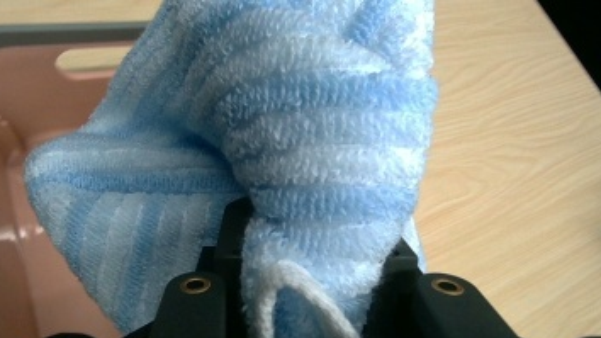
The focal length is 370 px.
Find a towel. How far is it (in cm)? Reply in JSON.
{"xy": [267, 104], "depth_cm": 8.0}
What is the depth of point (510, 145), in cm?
42.6
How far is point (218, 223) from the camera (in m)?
0.099
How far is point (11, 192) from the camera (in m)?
0.232
